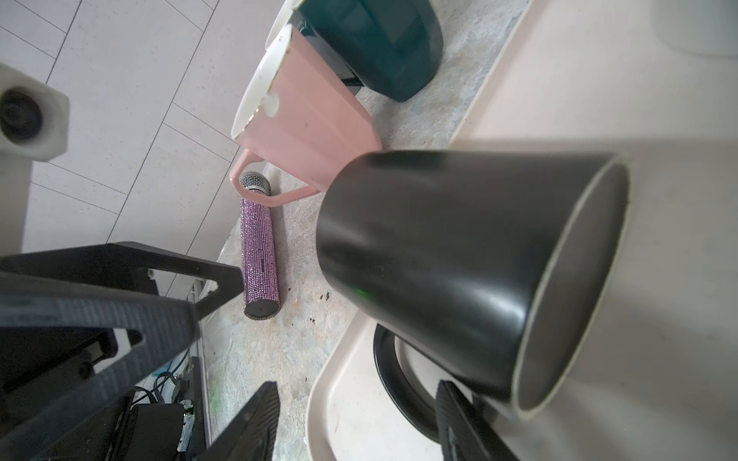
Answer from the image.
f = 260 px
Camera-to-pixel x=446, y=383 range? approximately 0.086 meters
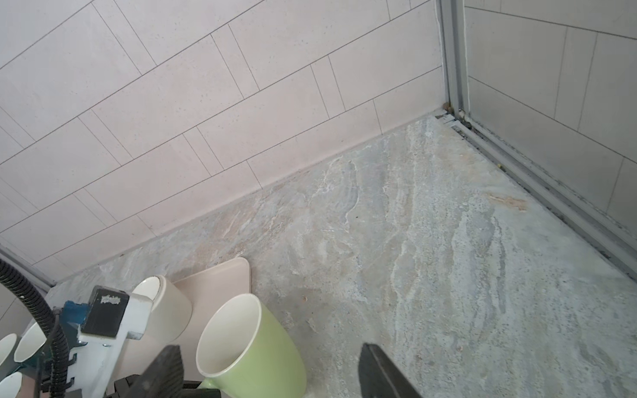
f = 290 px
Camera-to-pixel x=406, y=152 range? approximately 0.604 meters
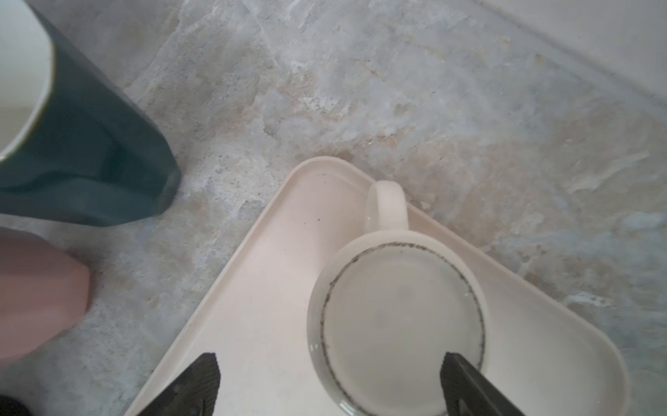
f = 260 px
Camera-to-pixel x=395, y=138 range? approximately 0.222 meters
